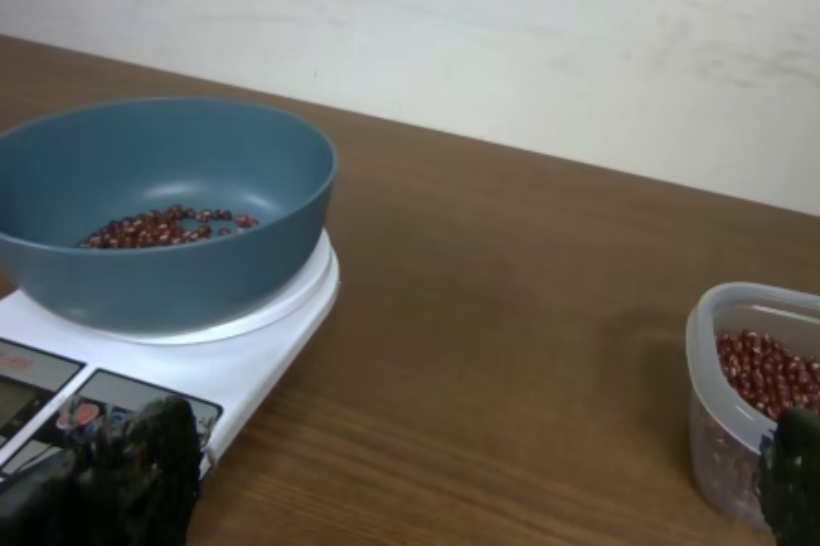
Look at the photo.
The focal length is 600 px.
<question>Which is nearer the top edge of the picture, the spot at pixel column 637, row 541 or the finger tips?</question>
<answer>the finger tips</answer>
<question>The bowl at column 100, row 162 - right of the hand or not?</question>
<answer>no</answer>
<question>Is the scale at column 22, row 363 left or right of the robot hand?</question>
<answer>left</answer>
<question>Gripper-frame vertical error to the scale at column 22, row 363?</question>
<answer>108 mm down</answer>
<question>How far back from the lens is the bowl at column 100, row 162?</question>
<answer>345 mm</answer>
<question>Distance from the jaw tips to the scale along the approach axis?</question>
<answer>151 mm</answer>
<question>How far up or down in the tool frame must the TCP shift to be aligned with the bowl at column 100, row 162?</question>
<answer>45 mm down</answer>
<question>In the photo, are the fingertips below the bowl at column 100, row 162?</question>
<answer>yes</answer>
